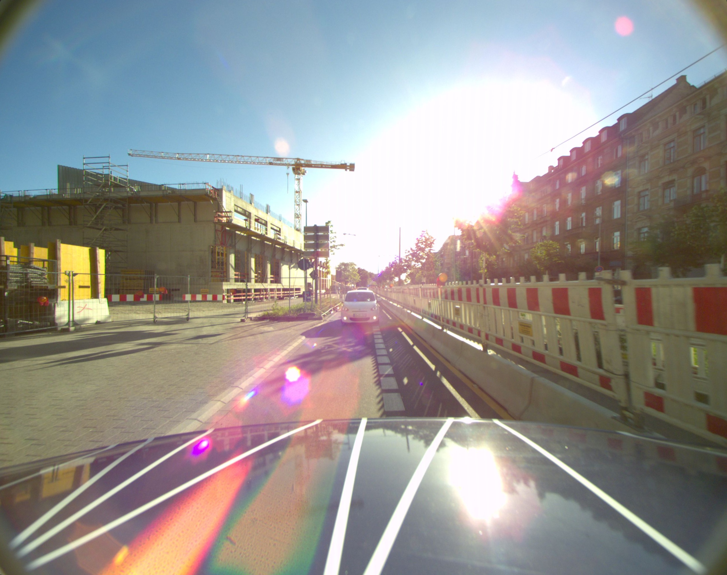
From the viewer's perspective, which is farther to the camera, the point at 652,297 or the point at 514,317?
the point at 652,297

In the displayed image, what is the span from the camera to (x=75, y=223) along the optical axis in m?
26.6

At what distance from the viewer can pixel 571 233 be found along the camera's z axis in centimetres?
3547

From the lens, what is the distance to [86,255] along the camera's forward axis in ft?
32.5

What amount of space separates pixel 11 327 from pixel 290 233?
1392 inches

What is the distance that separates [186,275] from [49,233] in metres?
16.3

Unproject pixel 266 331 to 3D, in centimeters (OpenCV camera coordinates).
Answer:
(-375, 157, 976)

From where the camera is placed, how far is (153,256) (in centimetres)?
2573

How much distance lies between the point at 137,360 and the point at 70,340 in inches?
165

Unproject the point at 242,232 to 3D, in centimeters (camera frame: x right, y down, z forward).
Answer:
(-1243, -592, 2597)

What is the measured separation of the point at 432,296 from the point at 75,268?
42.3 ft

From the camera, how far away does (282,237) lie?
125 ft

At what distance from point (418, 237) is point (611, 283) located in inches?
1092

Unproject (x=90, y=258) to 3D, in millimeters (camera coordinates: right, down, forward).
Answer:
(-10780, -1243, 10028)

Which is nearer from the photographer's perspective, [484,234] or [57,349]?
[57,349]

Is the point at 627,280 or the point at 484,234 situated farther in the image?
the point at 627,280

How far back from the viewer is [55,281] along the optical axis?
8.71 m

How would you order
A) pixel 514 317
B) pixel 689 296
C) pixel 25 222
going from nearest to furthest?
pixel 514 317 → pixel 689 296 → pixel 25 222

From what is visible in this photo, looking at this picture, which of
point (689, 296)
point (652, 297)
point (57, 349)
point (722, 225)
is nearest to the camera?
point (57, 349)

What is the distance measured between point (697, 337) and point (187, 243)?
31180 millimetres

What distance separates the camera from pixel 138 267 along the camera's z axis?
25938 millimetres

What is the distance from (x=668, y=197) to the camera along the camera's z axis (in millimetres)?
24920

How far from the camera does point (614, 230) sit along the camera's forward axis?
30.2 meters
